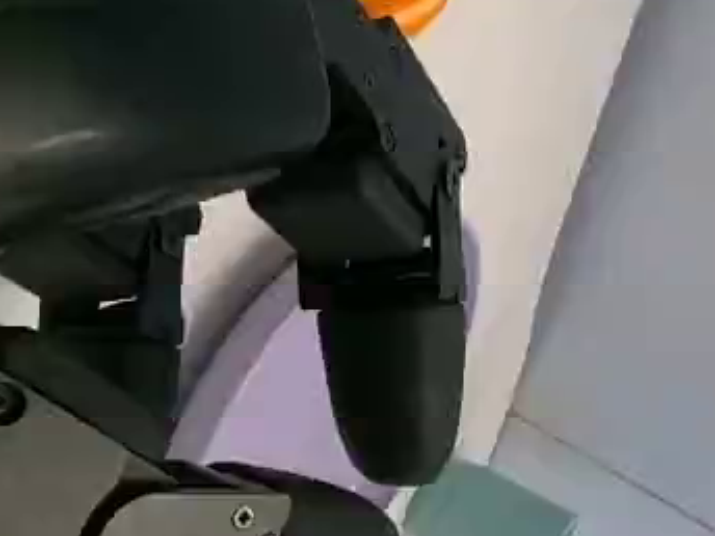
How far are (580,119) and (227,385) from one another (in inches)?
12.74

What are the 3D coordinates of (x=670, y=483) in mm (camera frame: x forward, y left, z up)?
(552, -214, -148)

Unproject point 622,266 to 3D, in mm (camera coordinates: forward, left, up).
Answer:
(538, -172, 0)

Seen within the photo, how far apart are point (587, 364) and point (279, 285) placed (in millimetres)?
359

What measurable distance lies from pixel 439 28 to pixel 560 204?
243mm

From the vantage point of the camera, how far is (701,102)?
0.48m

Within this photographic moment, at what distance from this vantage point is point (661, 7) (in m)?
0.49

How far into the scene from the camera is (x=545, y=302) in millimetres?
579

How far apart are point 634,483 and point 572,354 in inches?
4.00

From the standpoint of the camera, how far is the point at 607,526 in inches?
23.18

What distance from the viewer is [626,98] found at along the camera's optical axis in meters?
0.51

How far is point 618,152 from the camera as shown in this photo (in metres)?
0.52

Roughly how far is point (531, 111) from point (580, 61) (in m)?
0.05

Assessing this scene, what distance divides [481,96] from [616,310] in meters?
0.23

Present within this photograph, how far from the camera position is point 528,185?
0.47 m

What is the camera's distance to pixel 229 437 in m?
0.30

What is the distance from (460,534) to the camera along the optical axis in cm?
49.8

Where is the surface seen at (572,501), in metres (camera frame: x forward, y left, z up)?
(0.605, -0.162, -0.177)
